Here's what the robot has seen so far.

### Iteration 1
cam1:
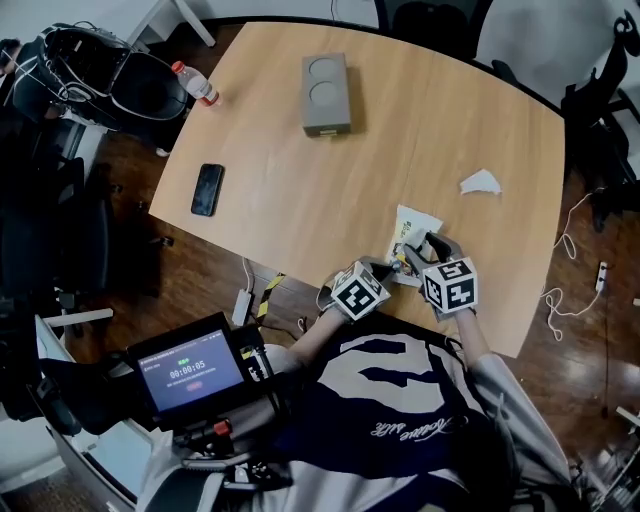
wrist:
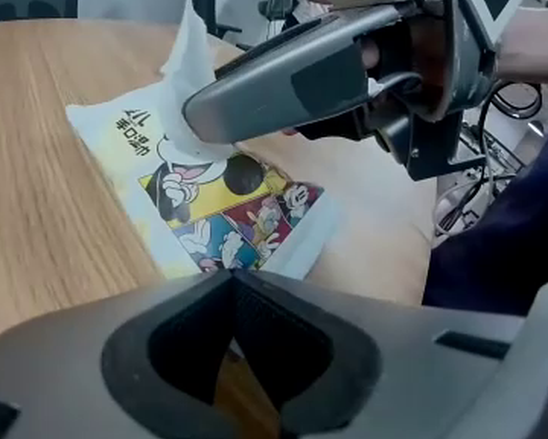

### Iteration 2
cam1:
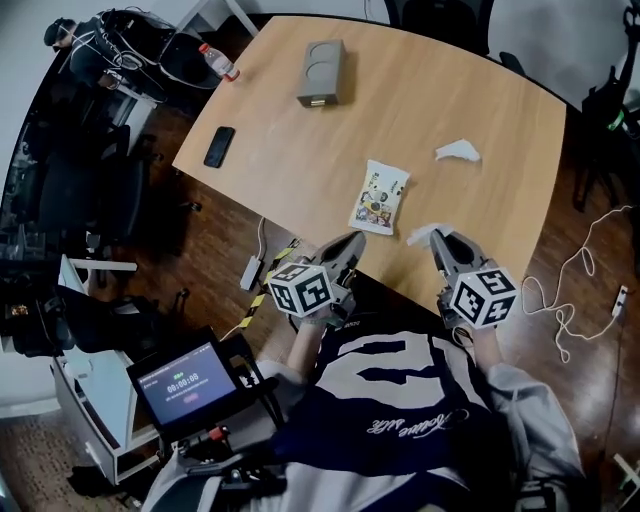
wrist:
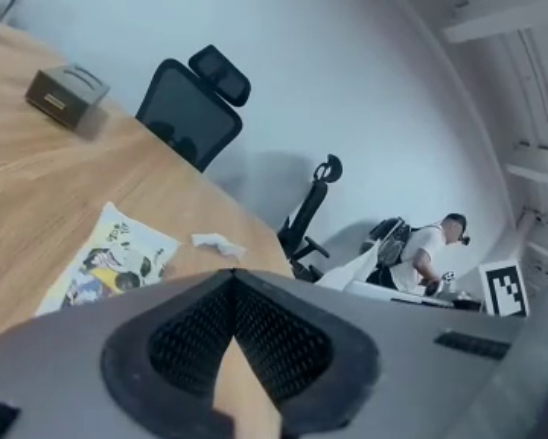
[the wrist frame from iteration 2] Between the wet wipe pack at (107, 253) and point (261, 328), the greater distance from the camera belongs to the wet wipe pack at (107, 253).
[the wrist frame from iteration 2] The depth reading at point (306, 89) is 1408 mm.
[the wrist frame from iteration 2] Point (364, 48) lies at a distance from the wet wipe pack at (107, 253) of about 1897 mm.
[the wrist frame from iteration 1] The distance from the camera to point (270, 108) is 81 mm.
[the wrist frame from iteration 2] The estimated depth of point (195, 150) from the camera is 1030 mm.
